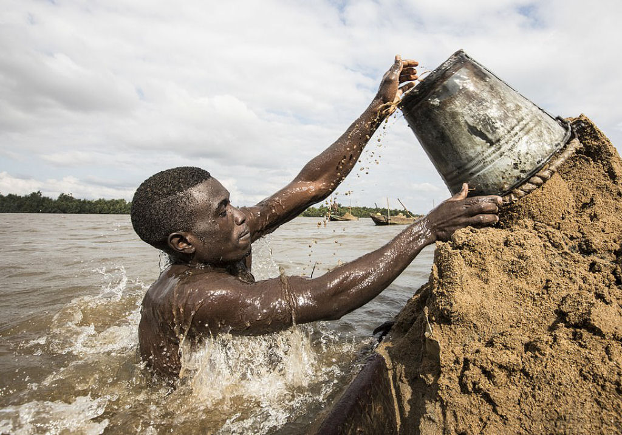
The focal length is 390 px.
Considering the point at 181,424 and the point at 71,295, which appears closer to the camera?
the point at 181,424

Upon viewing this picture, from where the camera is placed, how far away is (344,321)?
4.05 meters

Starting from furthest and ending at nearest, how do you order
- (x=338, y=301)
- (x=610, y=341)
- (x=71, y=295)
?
(x=71, y=295), (x=338, y=301), (x=610, y=341)

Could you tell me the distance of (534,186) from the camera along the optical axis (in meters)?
2.05

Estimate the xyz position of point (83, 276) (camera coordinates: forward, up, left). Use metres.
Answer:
(6.02, -0.91, 3.54)

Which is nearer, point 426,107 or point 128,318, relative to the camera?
point 426,107

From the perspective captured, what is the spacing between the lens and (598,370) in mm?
1394

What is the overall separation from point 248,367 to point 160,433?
2.40 feet

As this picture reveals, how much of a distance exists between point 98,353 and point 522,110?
357 cm

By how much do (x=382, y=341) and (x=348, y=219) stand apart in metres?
26.4

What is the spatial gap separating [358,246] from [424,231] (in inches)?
310

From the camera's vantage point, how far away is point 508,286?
5.64ft

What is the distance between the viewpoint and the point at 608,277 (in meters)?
1.69

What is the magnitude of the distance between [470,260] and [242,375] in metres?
1.74

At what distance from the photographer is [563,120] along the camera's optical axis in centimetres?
223

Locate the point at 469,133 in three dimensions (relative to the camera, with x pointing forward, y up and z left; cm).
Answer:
(212, 46, -87)

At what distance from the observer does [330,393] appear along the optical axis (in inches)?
93.8

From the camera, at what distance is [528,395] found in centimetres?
146

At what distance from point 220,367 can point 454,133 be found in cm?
206

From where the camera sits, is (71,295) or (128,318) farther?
(71,295)

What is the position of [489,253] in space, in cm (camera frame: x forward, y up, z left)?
(181, -17, -83)

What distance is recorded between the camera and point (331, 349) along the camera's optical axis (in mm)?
3156

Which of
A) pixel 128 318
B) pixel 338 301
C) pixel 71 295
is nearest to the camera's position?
pixel 338 301
